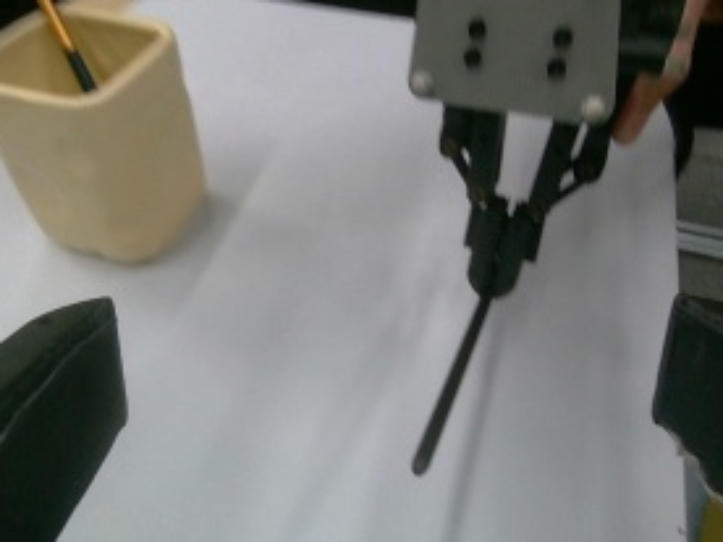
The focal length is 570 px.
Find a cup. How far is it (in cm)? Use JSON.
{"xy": [100, 155], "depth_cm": 27.0}
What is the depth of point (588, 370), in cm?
28.8
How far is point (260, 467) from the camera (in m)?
0.254
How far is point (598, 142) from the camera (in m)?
0.208
